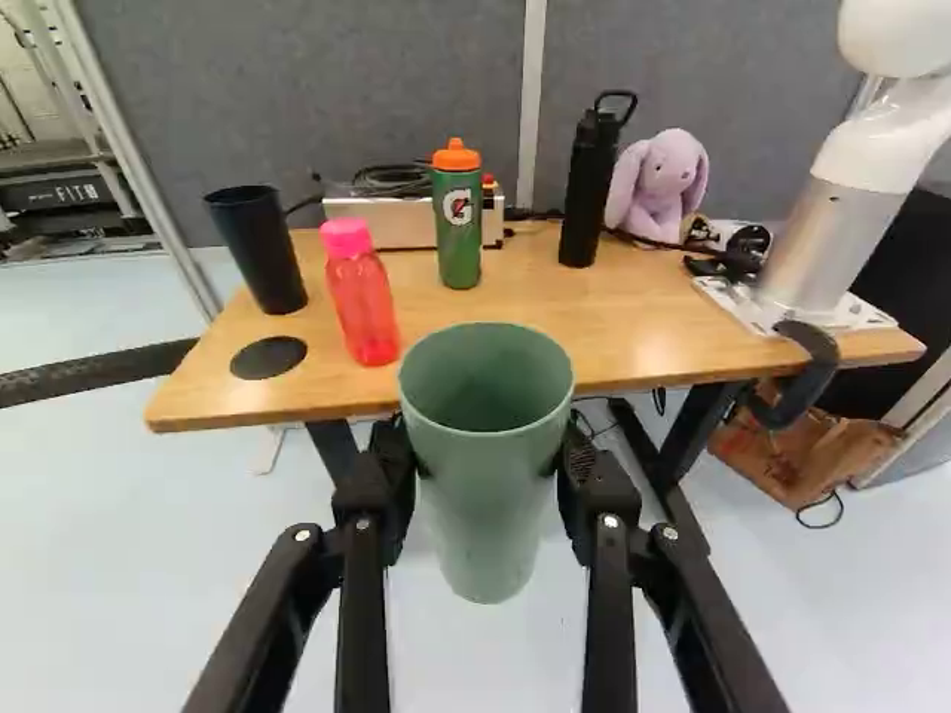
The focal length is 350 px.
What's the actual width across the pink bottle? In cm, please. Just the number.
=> 6.5
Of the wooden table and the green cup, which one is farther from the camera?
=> wooden table
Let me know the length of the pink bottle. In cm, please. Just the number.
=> 17.2
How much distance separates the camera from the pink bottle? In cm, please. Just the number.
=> 39.5
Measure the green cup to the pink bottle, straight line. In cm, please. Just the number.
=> 30.8
